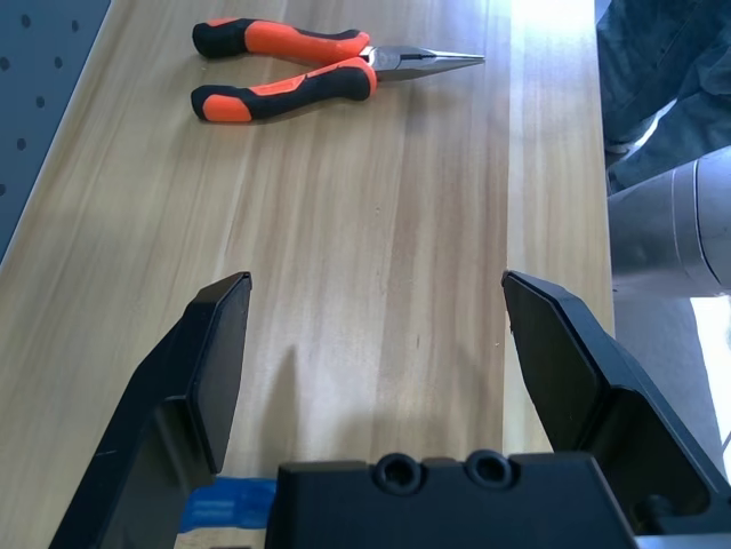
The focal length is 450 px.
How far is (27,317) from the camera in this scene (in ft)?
0.705

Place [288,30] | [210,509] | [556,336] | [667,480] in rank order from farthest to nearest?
[288,30] > [210,509] > [556,336] > [667,480]

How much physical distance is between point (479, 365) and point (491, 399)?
1.6cm

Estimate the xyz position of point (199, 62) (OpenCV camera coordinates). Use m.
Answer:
(-0.096, -0.124, 0.259)

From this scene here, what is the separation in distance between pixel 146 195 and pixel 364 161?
0.116 meters

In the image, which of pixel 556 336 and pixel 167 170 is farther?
pixel 167 170

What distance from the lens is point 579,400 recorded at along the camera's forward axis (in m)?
0.090

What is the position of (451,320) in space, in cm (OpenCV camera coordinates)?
(4.2, 2.1, 21.5)

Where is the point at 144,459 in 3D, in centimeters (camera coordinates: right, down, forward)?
(-3.5, 2.9, 7.1)

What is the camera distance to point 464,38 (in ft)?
0.894

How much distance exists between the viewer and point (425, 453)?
197 millimetres

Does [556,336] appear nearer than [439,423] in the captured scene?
Yes

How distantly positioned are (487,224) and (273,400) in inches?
5.38

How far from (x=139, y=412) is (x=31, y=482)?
0.170 meters

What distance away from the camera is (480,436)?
199 millimetres

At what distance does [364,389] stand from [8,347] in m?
0.169

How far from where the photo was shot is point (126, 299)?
0.219m

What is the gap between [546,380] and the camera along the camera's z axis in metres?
0.107

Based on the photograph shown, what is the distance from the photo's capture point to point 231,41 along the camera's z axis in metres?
0.250

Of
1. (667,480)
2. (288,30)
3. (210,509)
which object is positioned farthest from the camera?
(288,30)

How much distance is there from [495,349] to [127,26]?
0.273 meters

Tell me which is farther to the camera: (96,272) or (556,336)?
(96,272)

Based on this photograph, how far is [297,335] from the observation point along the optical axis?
214 mm
